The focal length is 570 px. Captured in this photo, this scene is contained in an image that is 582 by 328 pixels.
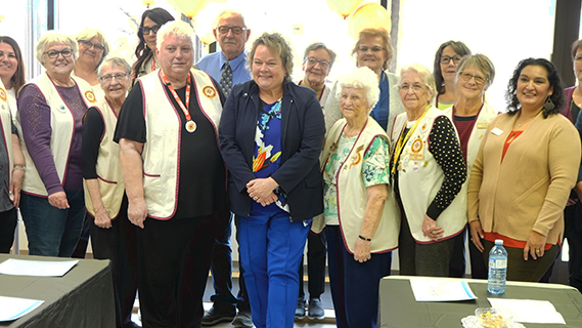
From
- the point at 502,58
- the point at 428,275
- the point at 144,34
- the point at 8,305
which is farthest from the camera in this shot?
the point at 502,58

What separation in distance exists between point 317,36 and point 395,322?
3655 millimetres

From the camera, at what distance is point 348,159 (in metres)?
2.77

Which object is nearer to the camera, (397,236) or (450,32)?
(397,236)

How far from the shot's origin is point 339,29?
494 centimetres

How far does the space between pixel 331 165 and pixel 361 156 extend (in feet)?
0.61

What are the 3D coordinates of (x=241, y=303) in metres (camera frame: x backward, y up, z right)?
(-3.49, -0.86, -0.30)

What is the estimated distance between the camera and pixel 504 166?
100 inches

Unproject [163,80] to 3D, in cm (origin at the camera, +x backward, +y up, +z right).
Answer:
(-285, 42, -64)

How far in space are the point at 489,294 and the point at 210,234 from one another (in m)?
1.54

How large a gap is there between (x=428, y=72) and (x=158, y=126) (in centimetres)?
133

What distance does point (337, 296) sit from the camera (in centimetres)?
296

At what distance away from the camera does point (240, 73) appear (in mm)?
3506

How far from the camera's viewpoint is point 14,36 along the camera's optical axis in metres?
5.24

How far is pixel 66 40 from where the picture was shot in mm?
3067

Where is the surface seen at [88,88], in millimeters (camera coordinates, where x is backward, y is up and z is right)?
(-3245, 428, -1154)

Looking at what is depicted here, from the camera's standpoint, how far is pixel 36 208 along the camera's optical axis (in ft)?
10.1

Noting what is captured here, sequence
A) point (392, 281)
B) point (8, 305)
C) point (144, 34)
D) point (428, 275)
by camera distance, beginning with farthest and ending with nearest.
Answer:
1. point (144, 34)
2. point (428, 275)
3. point (392, 281)
4. point (8, 305)

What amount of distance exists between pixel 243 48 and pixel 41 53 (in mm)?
1192

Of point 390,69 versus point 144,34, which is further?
point 390,69

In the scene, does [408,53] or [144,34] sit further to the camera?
[408,53]

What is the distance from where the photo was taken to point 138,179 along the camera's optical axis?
281 centimetres

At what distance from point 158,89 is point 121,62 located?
0.32 m
